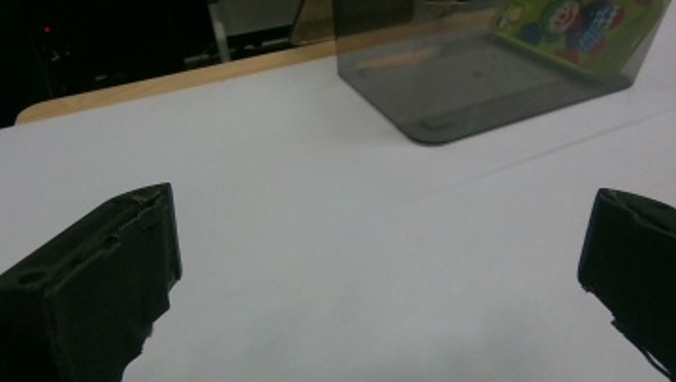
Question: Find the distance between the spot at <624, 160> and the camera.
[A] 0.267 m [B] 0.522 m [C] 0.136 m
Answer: [A]

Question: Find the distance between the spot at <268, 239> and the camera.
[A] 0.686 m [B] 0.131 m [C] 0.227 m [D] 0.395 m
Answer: [C]

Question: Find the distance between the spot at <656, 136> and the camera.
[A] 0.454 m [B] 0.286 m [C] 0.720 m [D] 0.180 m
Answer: [B]

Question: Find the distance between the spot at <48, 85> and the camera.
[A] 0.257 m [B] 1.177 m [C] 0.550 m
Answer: [B]

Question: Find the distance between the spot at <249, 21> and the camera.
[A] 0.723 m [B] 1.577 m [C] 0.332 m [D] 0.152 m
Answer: [B]

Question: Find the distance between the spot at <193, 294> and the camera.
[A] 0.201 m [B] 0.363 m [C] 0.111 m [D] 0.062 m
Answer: [A]

